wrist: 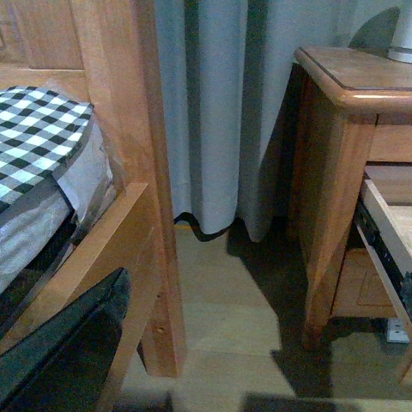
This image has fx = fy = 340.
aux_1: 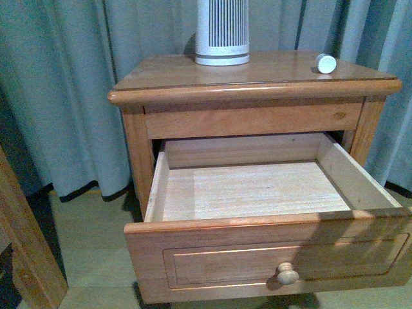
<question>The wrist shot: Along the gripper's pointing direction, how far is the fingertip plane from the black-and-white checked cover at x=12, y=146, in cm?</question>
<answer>about 17.2 cm</answer>
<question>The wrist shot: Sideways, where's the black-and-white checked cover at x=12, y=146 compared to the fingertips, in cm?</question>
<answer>17.8 cm left</answer>
